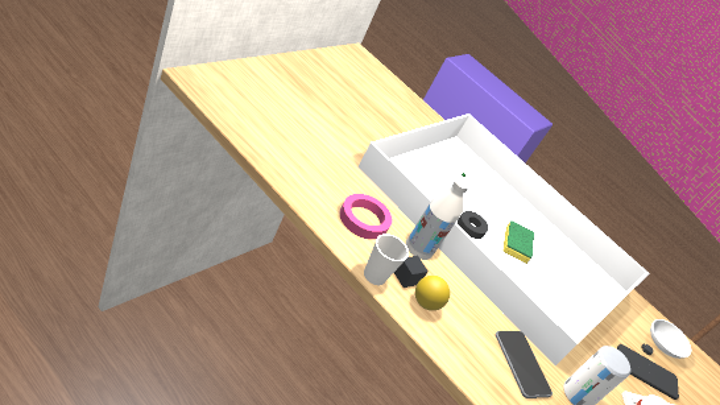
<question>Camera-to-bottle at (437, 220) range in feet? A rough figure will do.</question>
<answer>Approx. 4 ft</answer>
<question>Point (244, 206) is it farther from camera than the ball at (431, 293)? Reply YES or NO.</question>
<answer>YES</answer>
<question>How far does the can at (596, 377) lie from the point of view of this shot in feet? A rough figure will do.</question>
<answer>Approx. 4 ft</answer>
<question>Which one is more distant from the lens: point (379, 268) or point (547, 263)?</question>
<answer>Point (547, 263)</answer>
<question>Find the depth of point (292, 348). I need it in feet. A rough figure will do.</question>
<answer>Approx. 7 ft</answer>
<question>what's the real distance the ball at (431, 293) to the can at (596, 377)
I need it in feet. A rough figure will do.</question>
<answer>Approx. 1 ft</answer>
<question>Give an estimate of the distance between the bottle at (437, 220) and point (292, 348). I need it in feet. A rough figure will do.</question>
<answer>Approx. 4 ft</answer>
